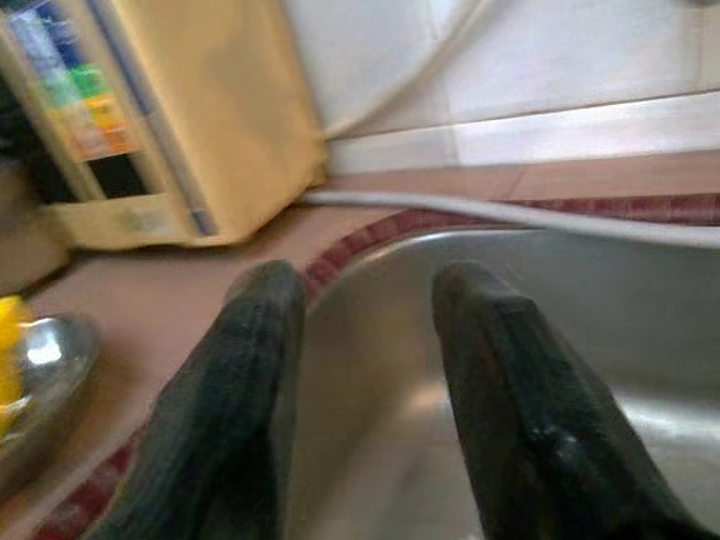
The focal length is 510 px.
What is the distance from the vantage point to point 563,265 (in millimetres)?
297

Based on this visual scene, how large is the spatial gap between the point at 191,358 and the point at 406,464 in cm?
31.8

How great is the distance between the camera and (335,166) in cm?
45.6

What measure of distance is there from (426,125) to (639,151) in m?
0.149

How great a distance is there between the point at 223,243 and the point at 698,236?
0.276m

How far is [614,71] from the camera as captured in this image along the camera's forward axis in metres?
0.310

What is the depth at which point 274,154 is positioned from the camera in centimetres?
36.4

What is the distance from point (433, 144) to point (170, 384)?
0.364 metres

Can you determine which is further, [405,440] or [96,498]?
[405,440]

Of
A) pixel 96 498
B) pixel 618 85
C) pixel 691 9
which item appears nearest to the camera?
pixel 96 498

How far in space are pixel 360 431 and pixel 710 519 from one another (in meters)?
0.204

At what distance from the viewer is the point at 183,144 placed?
1.011 feet

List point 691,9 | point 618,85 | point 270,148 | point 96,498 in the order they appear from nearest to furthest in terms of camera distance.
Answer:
point 96,498, point 691,9, point 618,85, point 270,148

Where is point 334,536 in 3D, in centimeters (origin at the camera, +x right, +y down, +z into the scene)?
(-1.6, 16.6, 31.7)

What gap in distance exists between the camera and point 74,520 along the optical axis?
8.13 inches

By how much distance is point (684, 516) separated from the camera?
55 millimetres

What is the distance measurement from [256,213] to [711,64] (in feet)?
0.953

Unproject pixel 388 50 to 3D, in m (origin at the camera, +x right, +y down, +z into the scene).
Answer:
(0.021, -0.167, 0.376)

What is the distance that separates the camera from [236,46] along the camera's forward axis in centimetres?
33.1

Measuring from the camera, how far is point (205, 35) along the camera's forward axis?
12.14 inches

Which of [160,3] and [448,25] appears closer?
[160,3]

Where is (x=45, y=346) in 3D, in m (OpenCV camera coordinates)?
(-0.176, 0.043, 0.276)

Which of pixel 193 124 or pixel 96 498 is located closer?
pixel 96 498
